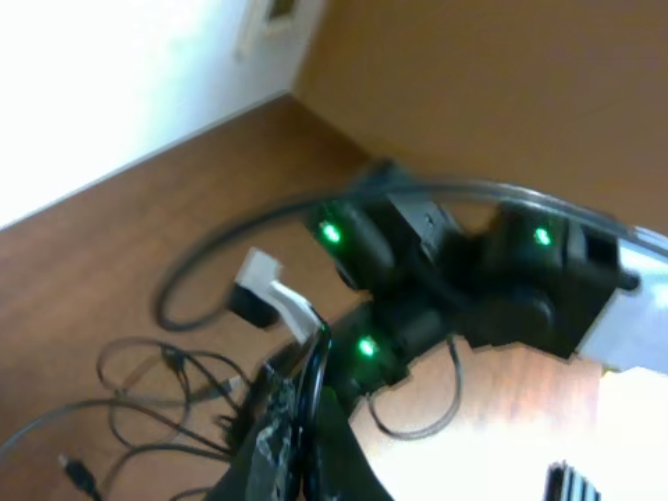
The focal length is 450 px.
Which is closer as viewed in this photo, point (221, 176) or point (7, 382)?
point (7, 382)

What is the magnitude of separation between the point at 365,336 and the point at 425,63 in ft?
2.172

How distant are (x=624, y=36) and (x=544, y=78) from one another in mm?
112

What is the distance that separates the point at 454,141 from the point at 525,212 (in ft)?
2.077

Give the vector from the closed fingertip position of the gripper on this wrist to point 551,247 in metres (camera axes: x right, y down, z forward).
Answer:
(0.117, -0.036, 0.141)

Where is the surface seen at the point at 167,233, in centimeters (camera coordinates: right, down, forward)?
(-22.9, -2.4, 60.9)

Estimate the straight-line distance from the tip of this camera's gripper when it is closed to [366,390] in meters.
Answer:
0.221

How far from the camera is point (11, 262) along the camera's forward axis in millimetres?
495

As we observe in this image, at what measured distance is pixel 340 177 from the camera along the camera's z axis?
2.795 feet

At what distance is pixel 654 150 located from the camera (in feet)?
2.333

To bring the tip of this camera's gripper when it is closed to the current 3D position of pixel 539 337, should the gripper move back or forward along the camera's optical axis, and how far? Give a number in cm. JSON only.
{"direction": "forward", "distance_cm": 14.9}

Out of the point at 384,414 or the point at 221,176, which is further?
the point at 221,176

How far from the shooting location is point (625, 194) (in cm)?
76.1

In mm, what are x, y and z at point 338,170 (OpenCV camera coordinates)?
(8, -152, 862)

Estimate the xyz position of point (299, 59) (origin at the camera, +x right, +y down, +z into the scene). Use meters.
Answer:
(-0.070, -0.386, 0.907)

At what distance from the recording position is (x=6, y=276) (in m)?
0.483

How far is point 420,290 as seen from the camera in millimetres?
282

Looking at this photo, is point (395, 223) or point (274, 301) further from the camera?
point (274, 301)

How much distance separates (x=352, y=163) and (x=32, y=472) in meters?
0.702

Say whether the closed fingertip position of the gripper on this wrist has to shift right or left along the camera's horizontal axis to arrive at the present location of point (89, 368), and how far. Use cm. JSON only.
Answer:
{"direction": "left", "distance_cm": 25.3}

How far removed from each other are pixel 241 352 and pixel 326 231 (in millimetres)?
319

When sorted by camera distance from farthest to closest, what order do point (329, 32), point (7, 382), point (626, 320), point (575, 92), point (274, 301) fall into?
point (329, 32) > point (575, 92) > point (7, 382) > point (274, 301) > point (626, 320)

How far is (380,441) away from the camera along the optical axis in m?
0.554

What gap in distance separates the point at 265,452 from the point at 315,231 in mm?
223

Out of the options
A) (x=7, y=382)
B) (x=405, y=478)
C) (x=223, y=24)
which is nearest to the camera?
(x=7, y=382)

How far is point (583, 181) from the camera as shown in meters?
0.782

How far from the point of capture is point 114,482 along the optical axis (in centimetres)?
41.2
